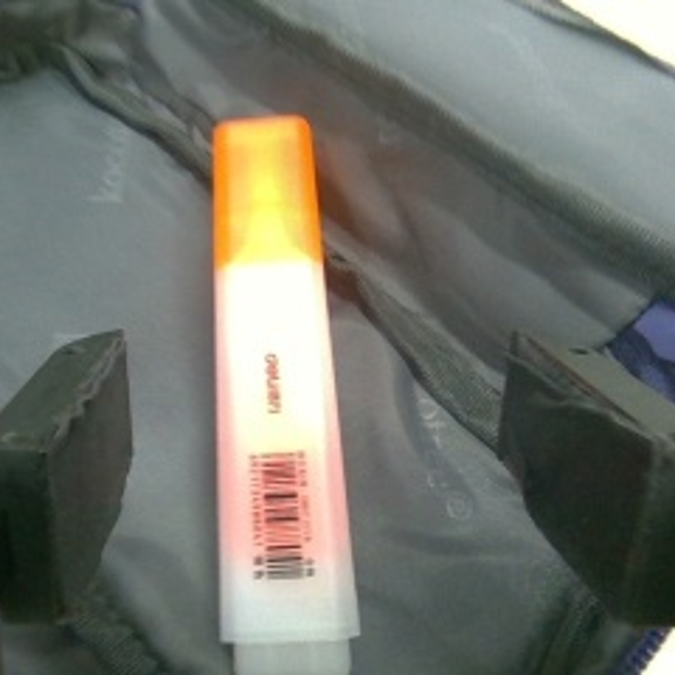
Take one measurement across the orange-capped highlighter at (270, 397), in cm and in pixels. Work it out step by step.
Physical size ~ 2.4 cm
Edge pixels: (217, 401), (332, 393)
Size in the image = sqrt((332 - 217)**2 + (401 - 393)**2) = 115 px
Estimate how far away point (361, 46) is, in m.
0.146
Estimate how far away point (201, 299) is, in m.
0.154
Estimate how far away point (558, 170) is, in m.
0.128
